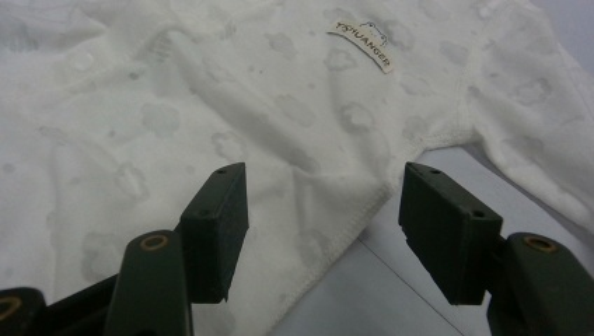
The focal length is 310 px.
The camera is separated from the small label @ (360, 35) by 16 cm.
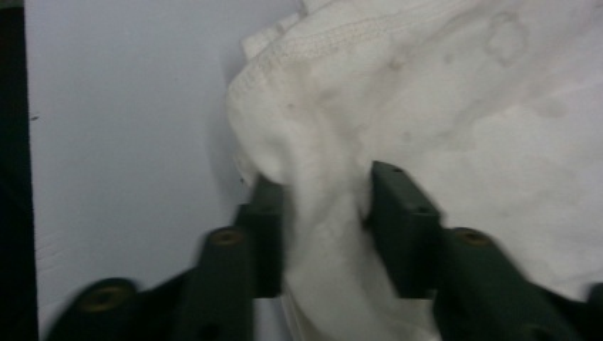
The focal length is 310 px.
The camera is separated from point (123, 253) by 10 cm.
